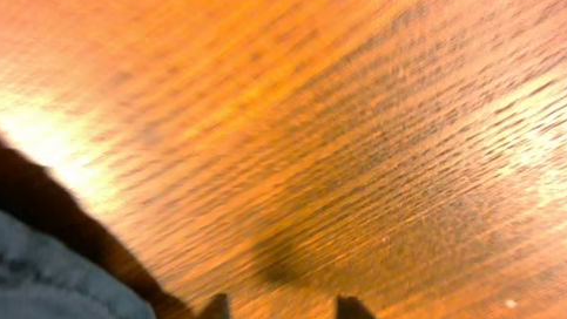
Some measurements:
From where this photo was taken, how far away is the spot at (x=102, y=205) in m? A rough figure will do. 0.10 meters
How far is the spot at (x=309, y=70) from me, looking through this camera in m? A rough figure will do. 0.09 meters
Given 0.08 meters, is the spot at (x=555, y=260) nearer the camera than that? True or false? false
